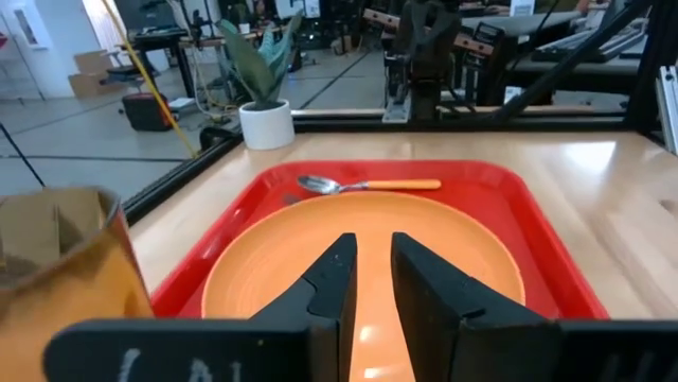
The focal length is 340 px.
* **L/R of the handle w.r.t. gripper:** right
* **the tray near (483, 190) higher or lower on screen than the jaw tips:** higher
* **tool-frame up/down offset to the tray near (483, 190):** down by 9.2 cm
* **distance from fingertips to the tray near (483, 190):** 38.1 cm
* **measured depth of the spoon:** 47.3 cm
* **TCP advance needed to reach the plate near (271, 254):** 19.9 cm
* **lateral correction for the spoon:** left
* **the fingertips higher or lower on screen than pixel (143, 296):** higher
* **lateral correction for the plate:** left
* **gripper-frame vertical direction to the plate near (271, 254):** down
